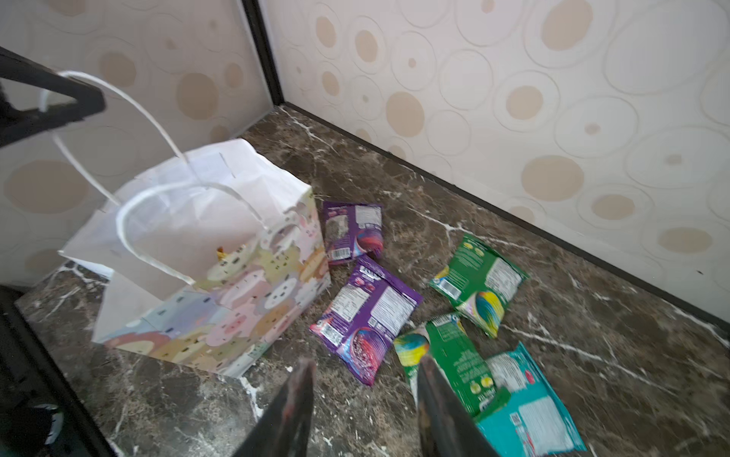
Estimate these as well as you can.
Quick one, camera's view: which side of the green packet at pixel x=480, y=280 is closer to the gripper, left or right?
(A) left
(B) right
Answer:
A
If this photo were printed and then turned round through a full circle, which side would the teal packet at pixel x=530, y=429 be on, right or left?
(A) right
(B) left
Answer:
A
